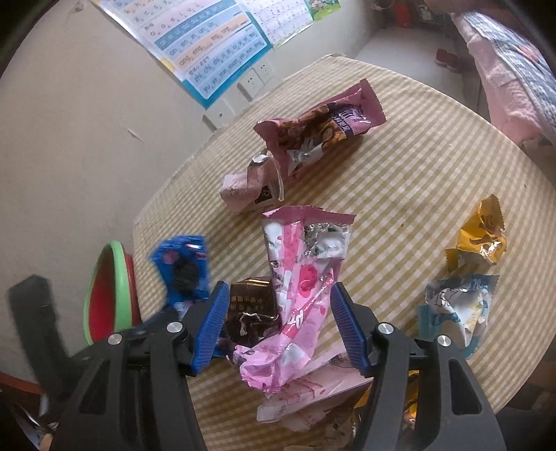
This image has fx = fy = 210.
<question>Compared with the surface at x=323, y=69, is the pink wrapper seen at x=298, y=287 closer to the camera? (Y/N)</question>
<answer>Y</answer>
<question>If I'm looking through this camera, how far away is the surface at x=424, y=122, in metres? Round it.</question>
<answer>0.18 m</answer>
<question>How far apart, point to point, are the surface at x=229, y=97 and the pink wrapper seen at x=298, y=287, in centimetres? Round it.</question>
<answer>69 cm</answer>
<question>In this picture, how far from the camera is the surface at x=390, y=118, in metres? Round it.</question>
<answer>0.20 m</answer>
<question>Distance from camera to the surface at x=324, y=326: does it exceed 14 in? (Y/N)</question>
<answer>N</answer>
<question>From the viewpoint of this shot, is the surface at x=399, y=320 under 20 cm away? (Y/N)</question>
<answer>Y</answer>
